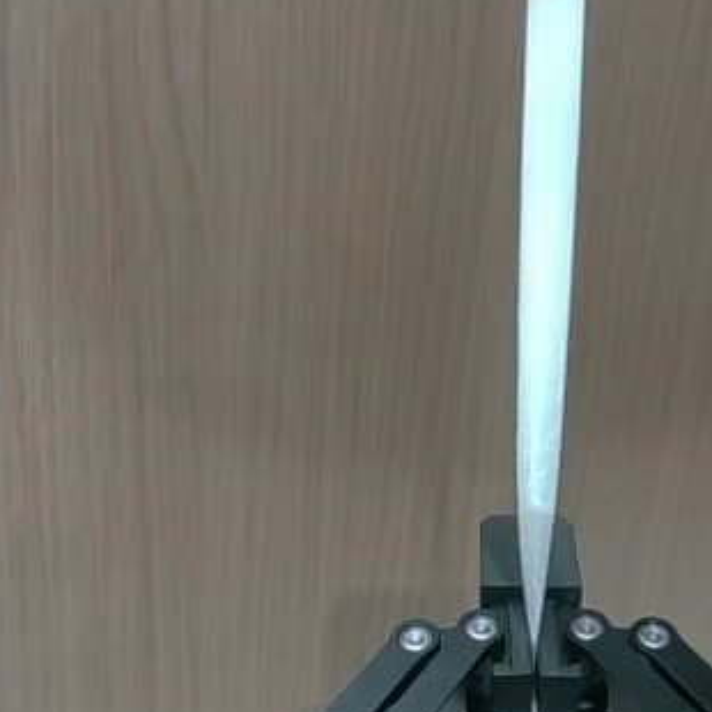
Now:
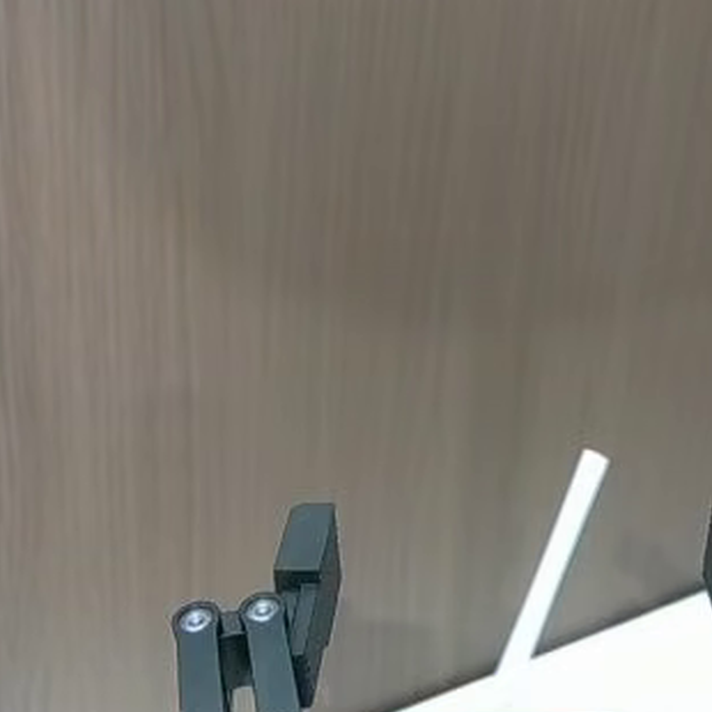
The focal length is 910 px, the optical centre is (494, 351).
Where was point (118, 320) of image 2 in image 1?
[56, 504]
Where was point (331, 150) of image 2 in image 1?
[333, 274]
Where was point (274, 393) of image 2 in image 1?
[259, 570]
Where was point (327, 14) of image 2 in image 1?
[328, 108]
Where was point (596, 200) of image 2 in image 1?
[648, 309]
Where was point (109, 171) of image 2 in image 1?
[42, 321]
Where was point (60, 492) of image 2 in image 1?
out of view
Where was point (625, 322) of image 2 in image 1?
[677, 443]
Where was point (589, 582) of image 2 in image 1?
out of view
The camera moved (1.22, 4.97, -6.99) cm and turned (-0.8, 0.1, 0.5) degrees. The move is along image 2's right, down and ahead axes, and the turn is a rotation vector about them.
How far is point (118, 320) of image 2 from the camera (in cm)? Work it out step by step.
Same point in image 1: (56, 504)
Lens distortion: small
Corrected for the turn = (56, 504) rotated by (0.8, -0.1, -0.5) degrees = (56, 495)
Shift in y = 495 - 320 = 175 px
Pixels from centre = 495 - 351 = 144 px
Depth = (focal length * move down - pixels from centre * move ahead) / shift = (910 * 4.97 - 144 * (-6.99)) / 175 = (4522.7 - (-1006.56)) / 175 = 5529.26 / 175 = 31.6 cm
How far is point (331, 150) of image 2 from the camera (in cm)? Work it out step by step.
Same point in image 1: (333, 274)
Lens distortion: small
Corrected for the turn = (333, 274) rotated by (0.8, -0.1, -0.5) degrees = (330, 263)
Shift in y = 263 - 150 = 113 px
Pixels from centre = 263 - 351 = -88 px
Depth = (focal length * move down - pixels from centre * move ahead) / shift = (910 * 4.97 - (-88) * (-6.99)) / 113 = (4522.7 - 615.12) / 113 = 3907.58 / 113 = 34.6 cm
